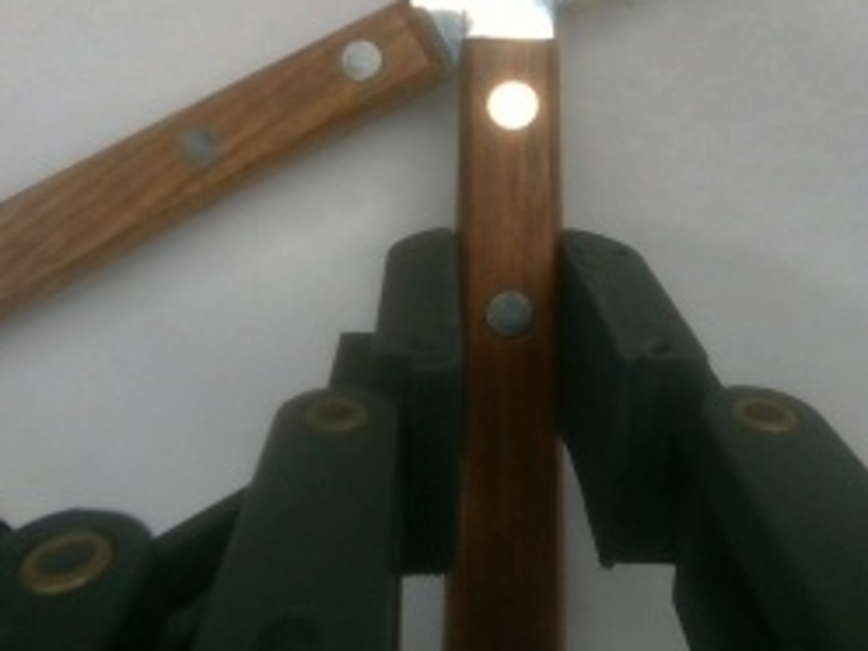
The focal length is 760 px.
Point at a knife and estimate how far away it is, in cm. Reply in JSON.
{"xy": [505, 572], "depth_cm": 8.6}
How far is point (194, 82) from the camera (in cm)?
12.4
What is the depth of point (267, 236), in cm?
12.2
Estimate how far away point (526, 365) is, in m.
0.087
